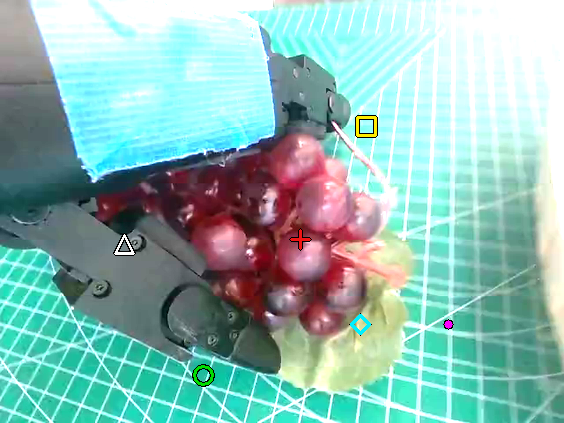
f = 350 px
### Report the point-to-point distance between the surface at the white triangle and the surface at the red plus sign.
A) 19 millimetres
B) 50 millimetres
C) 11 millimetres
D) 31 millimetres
B)

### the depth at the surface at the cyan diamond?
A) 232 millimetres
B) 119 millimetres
B)

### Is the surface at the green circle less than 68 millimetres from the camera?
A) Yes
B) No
B)

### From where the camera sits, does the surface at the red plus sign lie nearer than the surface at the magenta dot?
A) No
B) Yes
B)

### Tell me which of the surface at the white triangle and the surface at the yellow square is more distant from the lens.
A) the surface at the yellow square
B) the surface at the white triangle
A)

